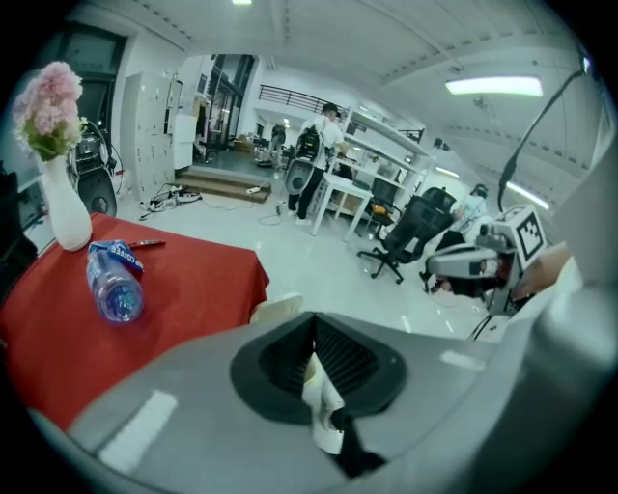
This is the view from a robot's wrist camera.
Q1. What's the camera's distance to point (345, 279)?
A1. ~1.47 m.

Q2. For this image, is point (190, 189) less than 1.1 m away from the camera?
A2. Nope.

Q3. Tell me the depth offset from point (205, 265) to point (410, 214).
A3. ~0.94 m.

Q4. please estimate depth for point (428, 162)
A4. ~2.42 m.

